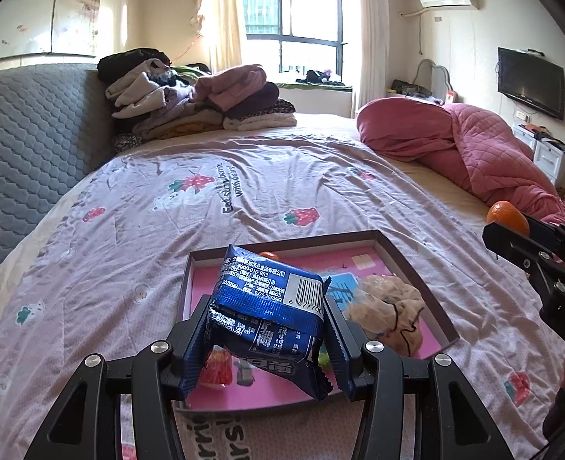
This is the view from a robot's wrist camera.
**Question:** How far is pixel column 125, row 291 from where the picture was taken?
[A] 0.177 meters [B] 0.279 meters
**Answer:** B

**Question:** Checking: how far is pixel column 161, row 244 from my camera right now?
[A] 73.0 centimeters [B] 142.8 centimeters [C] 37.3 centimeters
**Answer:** C

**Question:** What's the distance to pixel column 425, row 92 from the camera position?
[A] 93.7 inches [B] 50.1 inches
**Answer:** A

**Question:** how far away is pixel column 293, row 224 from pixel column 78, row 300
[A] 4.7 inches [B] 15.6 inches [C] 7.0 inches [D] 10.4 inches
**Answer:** B

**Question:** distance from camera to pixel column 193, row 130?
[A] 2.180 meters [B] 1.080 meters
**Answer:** B

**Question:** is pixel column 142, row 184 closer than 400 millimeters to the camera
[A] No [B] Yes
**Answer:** A

